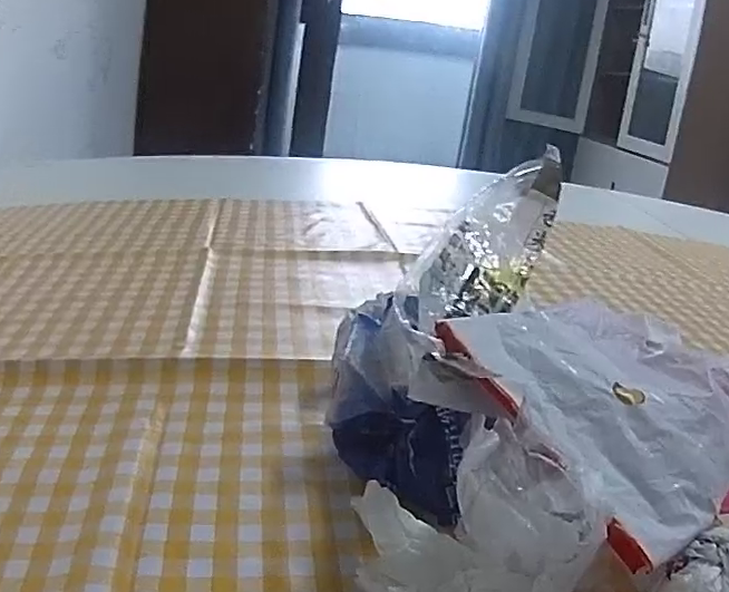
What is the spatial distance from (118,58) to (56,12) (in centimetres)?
65.8

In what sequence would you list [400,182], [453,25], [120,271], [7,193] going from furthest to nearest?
1. [453,25]
2. [400,182]
3. [7,193]
4. [120,271]

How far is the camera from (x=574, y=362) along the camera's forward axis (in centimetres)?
28.7

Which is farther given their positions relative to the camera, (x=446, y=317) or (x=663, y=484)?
(x=446, y=317)

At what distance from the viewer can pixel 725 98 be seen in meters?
2.40

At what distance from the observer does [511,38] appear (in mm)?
3336

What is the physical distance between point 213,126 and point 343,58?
1436mm

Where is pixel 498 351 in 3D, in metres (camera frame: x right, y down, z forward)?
(0.058, 0.024, 0.292)

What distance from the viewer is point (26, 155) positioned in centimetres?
135.7

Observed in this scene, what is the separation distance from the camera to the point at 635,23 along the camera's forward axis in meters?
2.92

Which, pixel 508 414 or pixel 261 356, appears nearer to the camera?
pixel 508 414

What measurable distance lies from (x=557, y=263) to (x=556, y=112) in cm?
288.7

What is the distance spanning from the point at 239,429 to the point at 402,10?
11.892 ft

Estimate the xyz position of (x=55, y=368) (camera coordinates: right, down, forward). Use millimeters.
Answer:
(-197, 36, 403)

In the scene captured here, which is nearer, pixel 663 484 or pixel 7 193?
pixel 663 484

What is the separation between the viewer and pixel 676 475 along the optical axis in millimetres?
246

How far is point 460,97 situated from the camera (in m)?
3.77

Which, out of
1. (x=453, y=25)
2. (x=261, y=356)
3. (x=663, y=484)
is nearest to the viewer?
(x=663, y=484)

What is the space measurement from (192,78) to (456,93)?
5.909 feet

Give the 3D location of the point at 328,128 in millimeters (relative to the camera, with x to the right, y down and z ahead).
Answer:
(-219, -942, 3772)

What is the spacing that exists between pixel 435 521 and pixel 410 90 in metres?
3.67

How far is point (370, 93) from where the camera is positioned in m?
3.74

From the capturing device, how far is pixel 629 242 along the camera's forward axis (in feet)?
3.01
